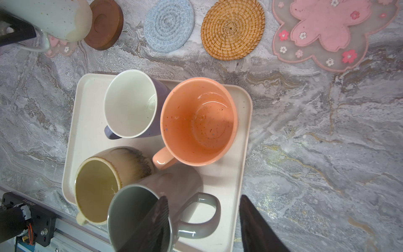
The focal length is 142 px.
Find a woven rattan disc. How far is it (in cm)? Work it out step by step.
Location: (232, 29)
Endpoints: (201, 30), (263, 30)
Size in the image = 263 − 201 = 62 px
Actual size ≈ 10.6 cm
Depth = focal length × actual size ÷ size in the image = 142 × 10.6 ÷ 62 = 24.3 cm
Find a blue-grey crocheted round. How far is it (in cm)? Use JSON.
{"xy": [169, 25], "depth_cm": 27.3}
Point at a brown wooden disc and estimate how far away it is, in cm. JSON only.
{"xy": [104, 26], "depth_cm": 31.3}
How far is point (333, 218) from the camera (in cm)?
19.5
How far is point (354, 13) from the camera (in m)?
0.199
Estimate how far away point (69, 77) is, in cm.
35.0
